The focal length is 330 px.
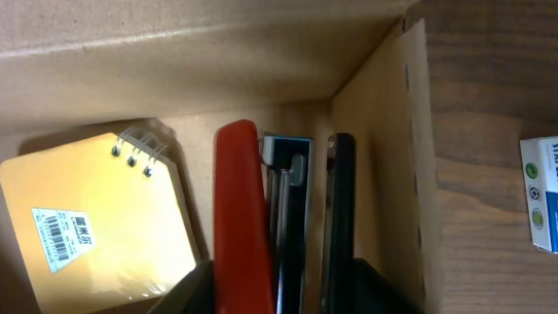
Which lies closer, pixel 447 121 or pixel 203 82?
pixel 203 82

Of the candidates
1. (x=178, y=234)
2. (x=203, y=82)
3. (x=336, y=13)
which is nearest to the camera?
(x=336, y=13)

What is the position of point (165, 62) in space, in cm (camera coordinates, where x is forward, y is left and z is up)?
(8.8, 3.0, 2.5)

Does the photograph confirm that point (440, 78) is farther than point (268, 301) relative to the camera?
Yes

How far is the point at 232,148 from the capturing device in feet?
0.30

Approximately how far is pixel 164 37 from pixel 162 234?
10.3cm

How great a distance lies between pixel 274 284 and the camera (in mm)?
87

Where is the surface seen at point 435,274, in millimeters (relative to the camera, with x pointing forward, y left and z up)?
(72, -34, -26)

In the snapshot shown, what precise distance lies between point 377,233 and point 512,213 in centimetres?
10.9

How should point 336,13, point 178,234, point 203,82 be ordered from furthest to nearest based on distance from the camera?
point 178,234, point 203,82, point 336,13

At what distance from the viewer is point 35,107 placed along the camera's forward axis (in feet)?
0.38

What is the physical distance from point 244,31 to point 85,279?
0.467 feet

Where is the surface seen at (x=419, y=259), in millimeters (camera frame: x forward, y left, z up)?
(73, -31, -23)

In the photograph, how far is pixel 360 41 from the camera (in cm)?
8.6

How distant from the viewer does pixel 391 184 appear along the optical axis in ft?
0.28

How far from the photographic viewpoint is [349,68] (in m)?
0.11

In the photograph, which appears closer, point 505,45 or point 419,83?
point 419,83

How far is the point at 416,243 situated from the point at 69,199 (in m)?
0.15

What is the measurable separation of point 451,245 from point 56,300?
19.2 cm

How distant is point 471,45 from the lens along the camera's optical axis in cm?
16.0

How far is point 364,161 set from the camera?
0.343 ft

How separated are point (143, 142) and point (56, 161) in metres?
0.04

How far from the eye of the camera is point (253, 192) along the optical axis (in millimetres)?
88
